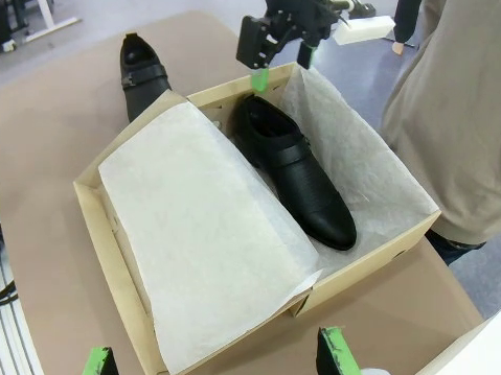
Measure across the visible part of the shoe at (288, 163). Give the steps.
Real size ≈ 24.7 cm
Edges: (241, 102), (353, 246)
Size in the image = sqrt((353 - 241)^2 + (246 - 102)^2) = 182 px
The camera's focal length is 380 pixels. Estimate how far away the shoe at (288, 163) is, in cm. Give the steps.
Depth = focal length * real size / size in the image = 380 * 24.7 / 182 = 51.6 cm
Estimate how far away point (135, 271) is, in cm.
53.9
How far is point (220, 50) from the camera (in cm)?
74.9
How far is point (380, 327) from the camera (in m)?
0.43
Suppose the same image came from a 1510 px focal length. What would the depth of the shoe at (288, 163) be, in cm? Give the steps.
Depth = focal length * real size / size in the image = 1510 * 24.7 / 182 = 204.9 cm
